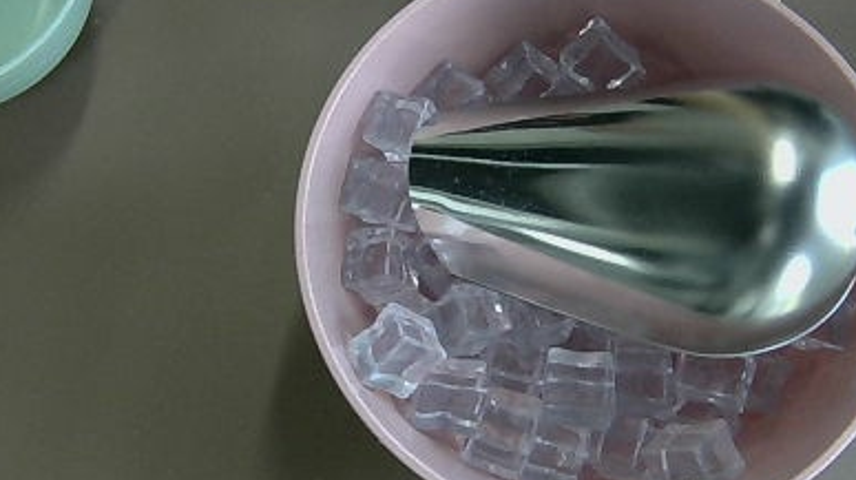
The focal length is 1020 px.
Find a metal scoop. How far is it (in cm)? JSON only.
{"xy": [704, 220], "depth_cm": 30.7}
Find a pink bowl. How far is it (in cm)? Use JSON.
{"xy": [713, 27], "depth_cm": 36.4}
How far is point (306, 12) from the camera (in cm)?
44.7
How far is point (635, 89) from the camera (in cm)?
34.1
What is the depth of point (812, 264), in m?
0.31
